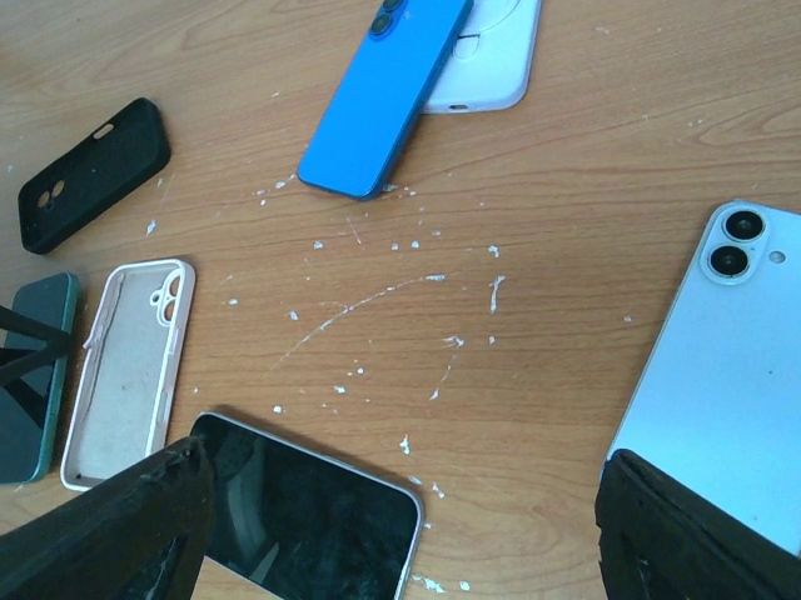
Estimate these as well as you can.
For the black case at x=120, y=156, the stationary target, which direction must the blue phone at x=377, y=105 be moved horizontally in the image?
Left.
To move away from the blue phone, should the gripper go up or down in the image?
Down.
